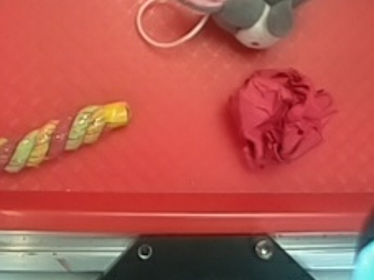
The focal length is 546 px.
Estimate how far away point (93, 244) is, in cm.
29.0
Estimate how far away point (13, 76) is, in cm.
29.7
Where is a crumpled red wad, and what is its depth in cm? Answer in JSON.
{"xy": [280, 115], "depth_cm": 26.6}
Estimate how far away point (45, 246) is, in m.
0.291
